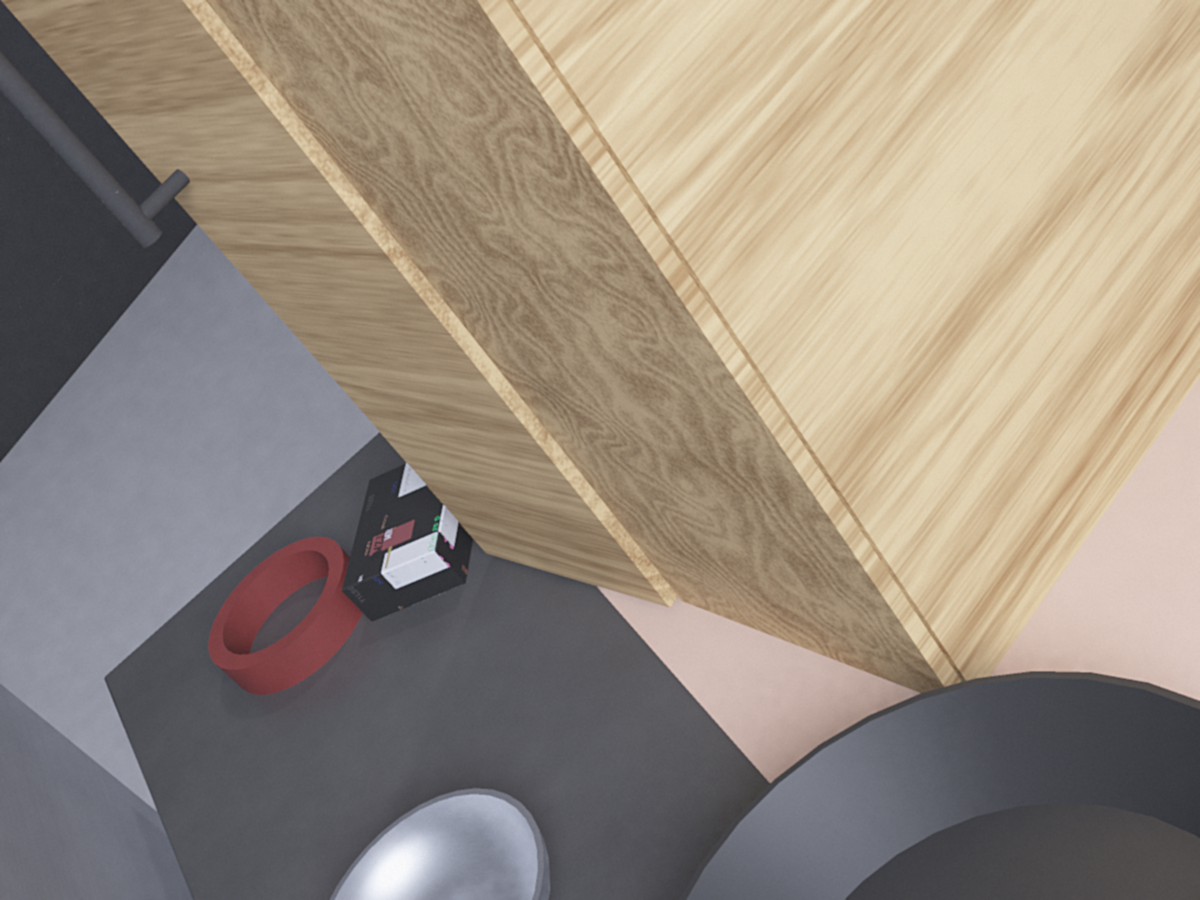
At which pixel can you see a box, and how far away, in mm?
(404, 546), 859 mm

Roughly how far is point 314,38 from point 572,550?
0.315 meters

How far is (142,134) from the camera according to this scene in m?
0.683

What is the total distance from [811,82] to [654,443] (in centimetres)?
16.1

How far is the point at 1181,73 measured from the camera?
24.50 inches

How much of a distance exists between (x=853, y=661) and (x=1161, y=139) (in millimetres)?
243

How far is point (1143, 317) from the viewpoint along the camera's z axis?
63.5 centimetres

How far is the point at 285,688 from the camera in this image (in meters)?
0.879

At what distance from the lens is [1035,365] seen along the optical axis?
0.599m

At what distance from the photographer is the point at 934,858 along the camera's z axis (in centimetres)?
56.5

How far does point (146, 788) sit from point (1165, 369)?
80.21 inches

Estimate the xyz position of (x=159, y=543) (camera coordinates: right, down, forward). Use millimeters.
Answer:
(-825, 175, 2940)

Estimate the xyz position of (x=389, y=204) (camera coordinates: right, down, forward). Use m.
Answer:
(-0.080, -0.093, 0.597)

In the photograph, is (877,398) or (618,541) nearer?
(877,398)

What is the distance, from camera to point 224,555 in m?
2.768

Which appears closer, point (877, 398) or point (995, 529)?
point (877, 398)

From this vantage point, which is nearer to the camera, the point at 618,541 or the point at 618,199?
the point at 618,199

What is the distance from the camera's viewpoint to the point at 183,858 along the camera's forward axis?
82.0 centimetres
